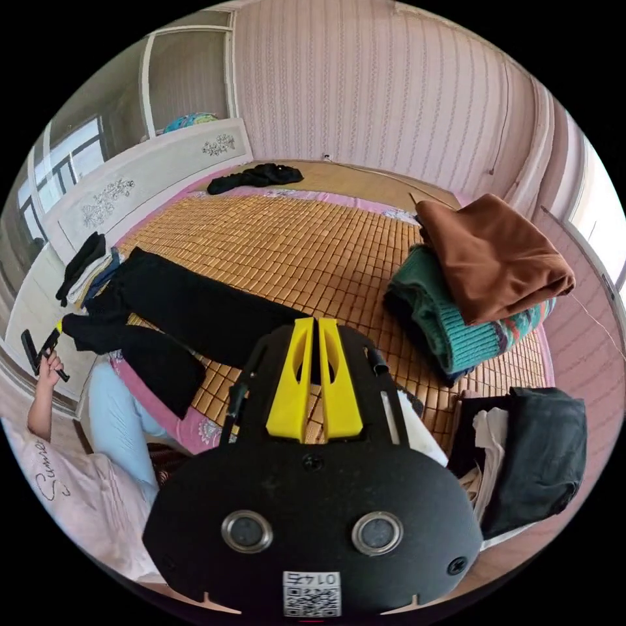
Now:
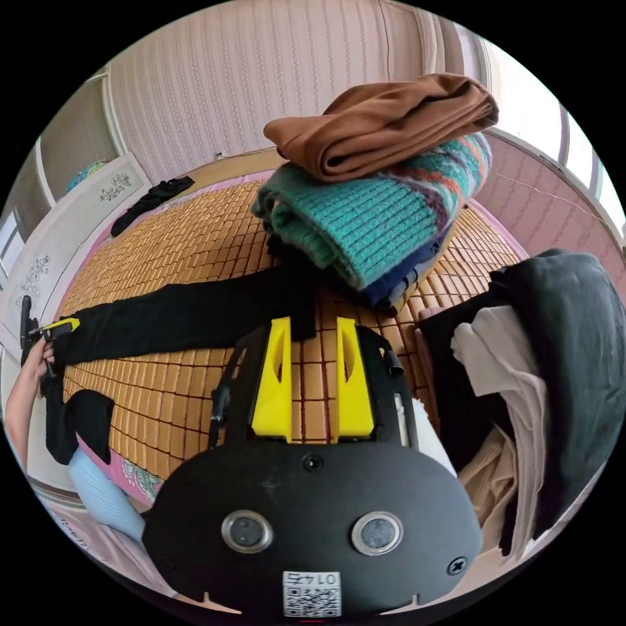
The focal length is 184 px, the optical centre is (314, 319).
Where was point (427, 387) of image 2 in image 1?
[450, 434]
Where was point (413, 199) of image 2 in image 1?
[493, 339]
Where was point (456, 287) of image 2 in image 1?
[490, 379]
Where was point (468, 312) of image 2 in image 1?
[489, 405]
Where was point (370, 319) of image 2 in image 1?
[435, 383]
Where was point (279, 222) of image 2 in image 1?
[423, 315]
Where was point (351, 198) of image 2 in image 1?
[466, 326]
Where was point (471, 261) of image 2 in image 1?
[508, 362]
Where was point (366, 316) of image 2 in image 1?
[434, 380]
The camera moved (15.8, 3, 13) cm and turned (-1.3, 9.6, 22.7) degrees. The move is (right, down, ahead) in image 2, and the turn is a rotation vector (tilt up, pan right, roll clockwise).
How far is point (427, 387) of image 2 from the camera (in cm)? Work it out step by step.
In image 1: (450, 434)
Lens distortion: too large to triangulate
Depth ≈ 19.3 cm
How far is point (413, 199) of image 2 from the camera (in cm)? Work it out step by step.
In image 1: (493, 339)
Lens distortion: too large to triangulate
Depth ≈ 14.0 cm
